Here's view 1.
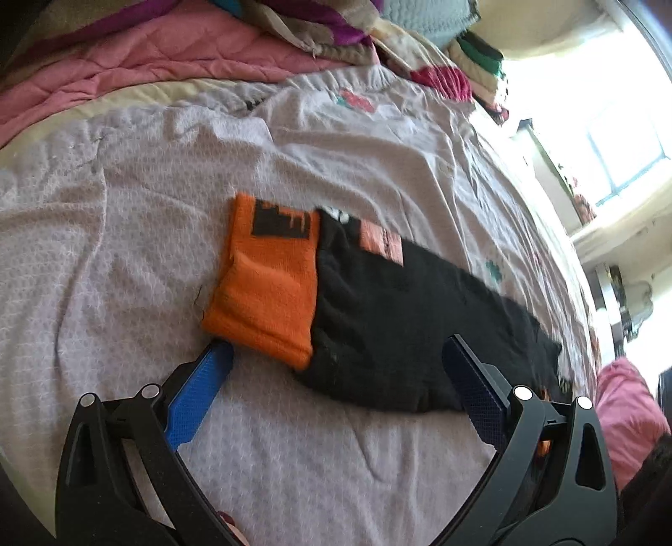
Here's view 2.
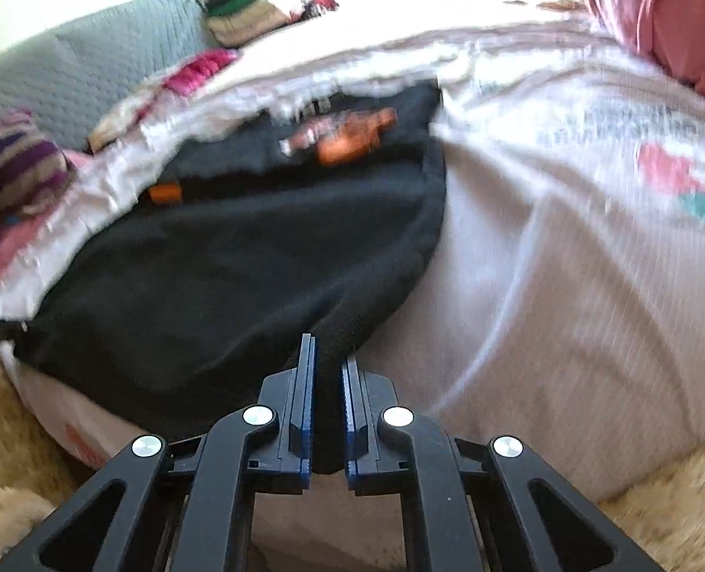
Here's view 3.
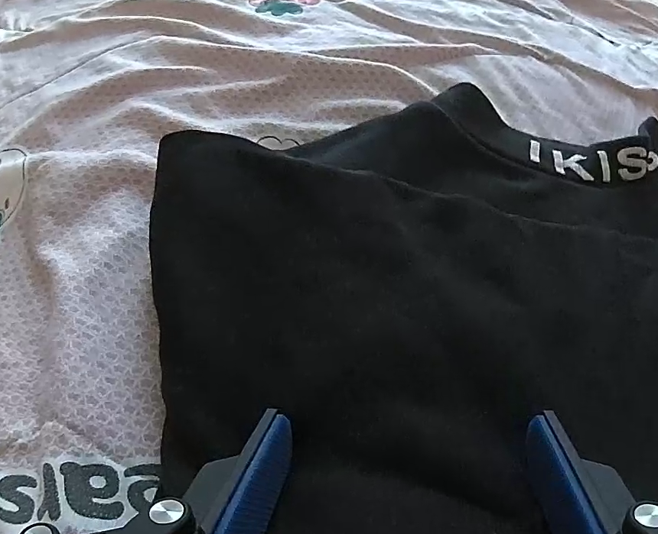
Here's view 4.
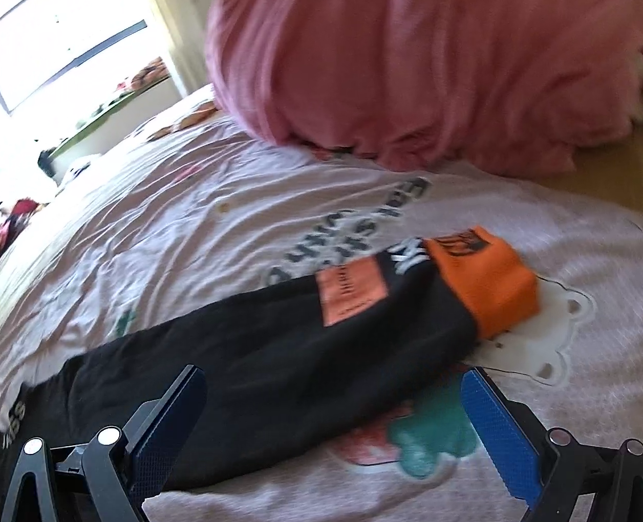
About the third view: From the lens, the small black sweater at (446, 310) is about 136 millimetres away.
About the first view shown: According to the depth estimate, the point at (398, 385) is 133 millimetres from the camera.
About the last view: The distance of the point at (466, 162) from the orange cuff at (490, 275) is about 146 millimetres.
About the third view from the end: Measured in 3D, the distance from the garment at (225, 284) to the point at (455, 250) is 155 millimetres.
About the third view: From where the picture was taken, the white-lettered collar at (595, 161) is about 210 millimetres away.
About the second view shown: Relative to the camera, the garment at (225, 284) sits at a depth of 240 millimetres.
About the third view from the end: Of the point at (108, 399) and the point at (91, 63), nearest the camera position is the point at (108, 399).
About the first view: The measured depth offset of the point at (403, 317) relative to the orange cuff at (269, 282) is 48 millimetres.
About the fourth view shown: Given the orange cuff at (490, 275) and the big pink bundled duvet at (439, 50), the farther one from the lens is the big pink bundled duvet.
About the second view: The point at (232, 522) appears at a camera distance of 48 millimetres.
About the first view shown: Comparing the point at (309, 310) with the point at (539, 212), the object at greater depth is the point at (539, 212).
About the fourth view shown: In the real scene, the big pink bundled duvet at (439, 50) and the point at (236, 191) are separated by 266 millimetres, point to point.
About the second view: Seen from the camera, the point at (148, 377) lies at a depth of 202 millimetres.
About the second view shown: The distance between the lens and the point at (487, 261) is 190 millimetres.
